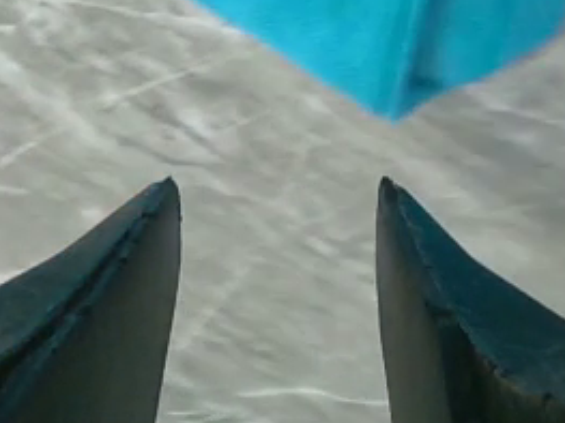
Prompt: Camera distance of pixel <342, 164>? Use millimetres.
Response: about 246mm

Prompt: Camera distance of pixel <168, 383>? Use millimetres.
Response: about 390mm

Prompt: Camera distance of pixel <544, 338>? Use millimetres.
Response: about 83mm

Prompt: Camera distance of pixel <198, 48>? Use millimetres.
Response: about 234mm

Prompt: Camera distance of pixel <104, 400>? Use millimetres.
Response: about 101mm

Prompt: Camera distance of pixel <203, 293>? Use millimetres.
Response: about 325mm

